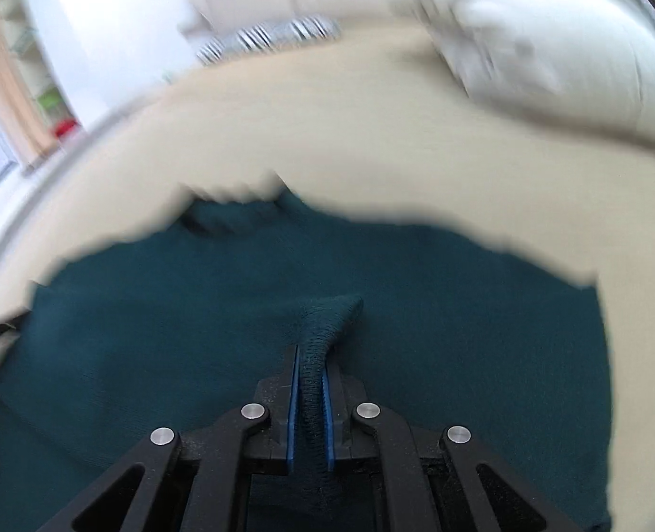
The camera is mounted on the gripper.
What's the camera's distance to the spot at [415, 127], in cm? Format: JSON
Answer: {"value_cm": 26.6}
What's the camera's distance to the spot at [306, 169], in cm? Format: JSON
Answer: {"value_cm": 23.5}
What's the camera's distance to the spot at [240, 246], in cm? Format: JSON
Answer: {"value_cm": 18.6}
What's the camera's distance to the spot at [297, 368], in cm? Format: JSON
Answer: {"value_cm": 10.1}
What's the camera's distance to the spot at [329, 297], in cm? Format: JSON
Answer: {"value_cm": 15.2}
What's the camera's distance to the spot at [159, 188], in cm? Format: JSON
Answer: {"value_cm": 26.5}
